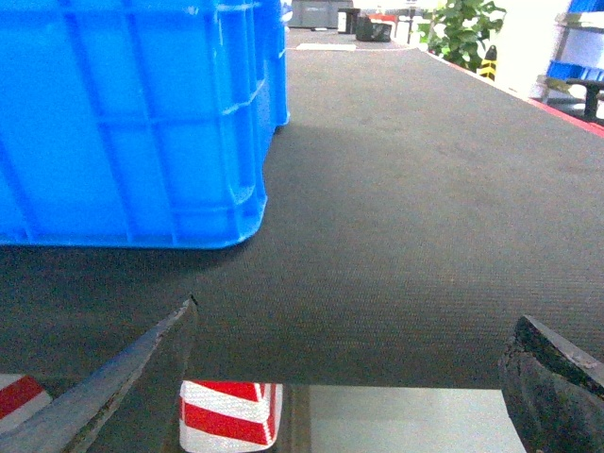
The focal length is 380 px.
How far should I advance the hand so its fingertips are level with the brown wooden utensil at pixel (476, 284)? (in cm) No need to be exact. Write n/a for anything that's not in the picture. n/a
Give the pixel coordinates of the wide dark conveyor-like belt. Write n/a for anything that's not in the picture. (415, 208)
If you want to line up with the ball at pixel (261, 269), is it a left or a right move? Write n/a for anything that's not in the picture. n/a
